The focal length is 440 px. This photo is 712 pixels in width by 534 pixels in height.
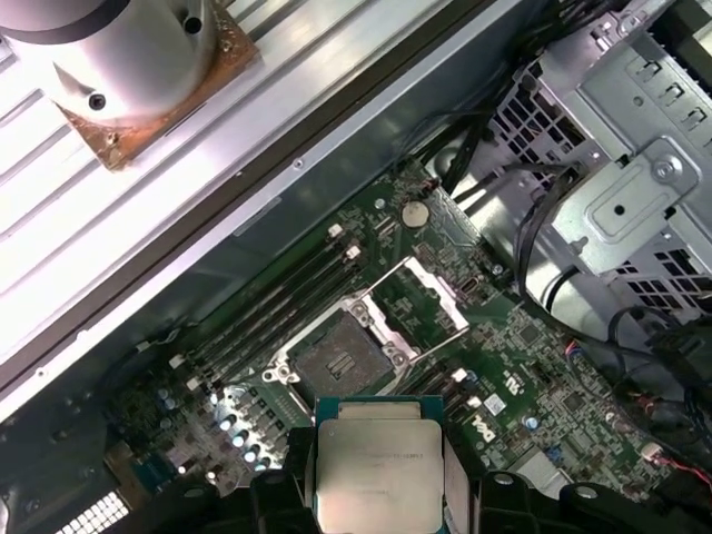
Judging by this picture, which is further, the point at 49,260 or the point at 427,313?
the point at 49,260

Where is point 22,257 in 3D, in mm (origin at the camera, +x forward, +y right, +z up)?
(353, -267, 11)

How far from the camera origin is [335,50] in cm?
36.3

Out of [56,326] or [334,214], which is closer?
[56,326]

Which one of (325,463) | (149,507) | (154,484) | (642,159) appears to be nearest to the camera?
(149,507)

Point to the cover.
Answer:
[444, 287]

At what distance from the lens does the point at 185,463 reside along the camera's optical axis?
1.055 feet

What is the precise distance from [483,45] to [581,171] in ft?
0.336

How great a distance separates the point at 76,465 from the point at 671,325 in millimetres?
397

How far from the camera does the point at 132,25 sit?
0.280 m

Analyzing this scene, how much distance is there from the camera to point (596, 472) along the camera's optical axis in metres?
0.319

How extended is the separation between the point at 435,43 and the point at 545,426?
0.272m

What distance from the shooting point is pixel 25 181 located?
1.174ft

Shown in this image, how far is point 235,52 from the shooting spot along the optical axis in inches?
13.93

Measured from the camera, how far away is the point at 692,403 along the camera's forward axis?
10.54 inches

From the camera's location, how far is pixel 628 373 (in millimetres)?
314

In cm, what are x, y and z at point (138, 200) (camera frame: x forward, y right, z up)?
(35.7, -17.5, 5.8)

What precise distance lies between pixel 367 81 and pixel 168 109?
227mm
